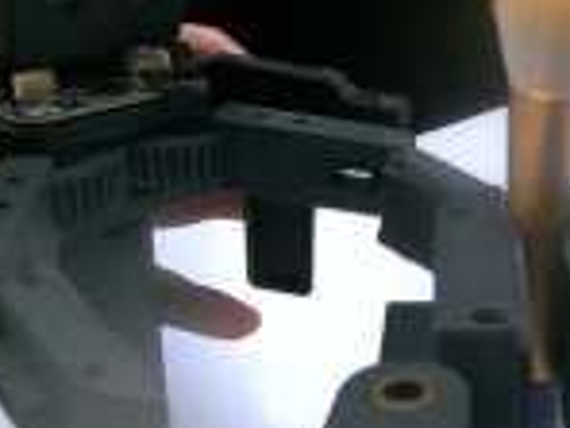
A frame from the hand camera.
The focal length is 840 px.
Input: What's the camera's distance to point (x=140, y=422), in millimetres?
Output: Depth: 123 mm.
Input: Depth to point (x=333, y=341), please. I need it in millimetres.
Output: Looks like 402 mm.
Input: distance camera point (x=152, y=175)
I need it in millimetres.
Output: 208 mm or so.
Input: For this photo, is point (x=67, y=379) or point (x=40, y=167) closer to the camera?
Output: Should be point (x=67, y=379).
Input: Compute the depth of point (x=36, y=399) in camera coordinates. I need it in millimetres.
Output: Depth: 133 mm.
